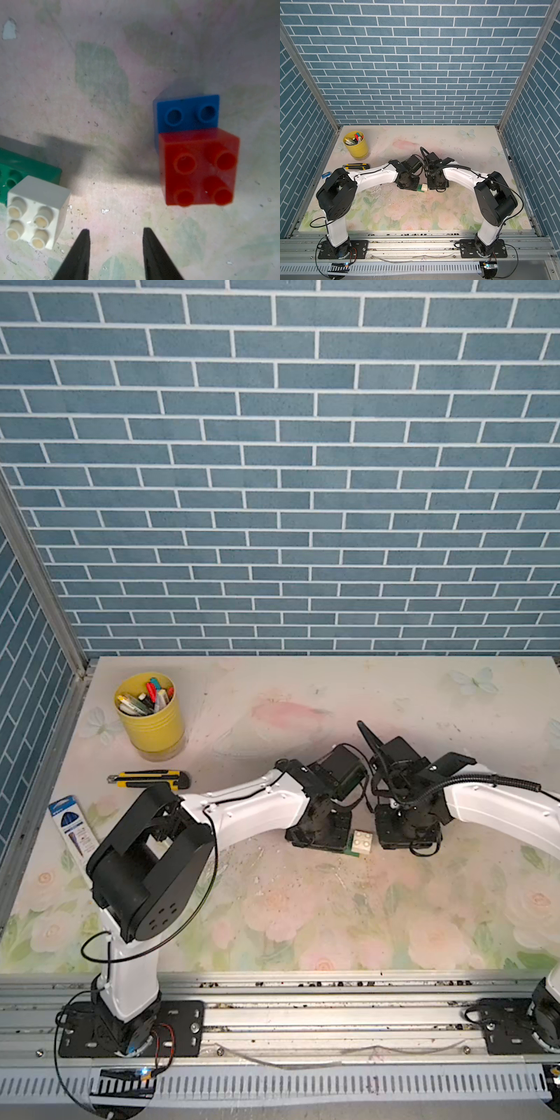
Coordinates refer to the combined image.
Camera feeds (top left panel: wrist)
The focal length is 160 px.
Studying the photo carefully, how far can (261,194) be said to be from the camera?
128 millimetres

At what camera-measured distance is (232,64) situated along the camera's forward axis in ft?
0.341

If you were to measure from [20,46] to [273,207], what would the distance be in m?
0.204

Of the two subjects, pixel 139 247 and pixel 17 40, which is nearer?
pixel 17 40

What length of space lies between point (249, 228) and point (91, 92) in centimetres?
15.1

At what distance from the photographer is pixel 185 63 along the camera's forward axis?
0.102 metres

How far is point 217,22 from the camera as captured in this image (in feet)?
0.320

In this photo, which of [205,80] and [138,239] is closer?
[205,80]

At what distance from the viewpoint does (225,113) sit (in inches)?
4.38

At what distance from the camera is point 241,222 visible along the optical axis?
0.134m

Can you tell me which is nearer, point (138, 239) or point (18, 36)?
point (18, 36)

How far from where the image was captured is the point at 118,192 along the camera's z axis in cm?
12.3

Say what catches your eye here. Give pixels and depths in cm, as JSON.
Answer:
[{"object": "blue brick", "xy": [187, 113], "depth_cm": 8.9}]

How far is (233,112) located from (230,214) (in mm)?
72

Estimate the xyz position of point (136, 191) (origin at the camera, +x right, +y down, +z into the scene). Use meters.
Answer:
(-0.003, 0.037, 0.124)

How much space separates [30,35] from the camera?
9.1cm

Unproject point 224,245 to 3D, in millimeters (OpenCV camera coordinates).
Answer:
(67, 80, 140)

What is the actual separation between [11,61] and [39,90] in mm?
25
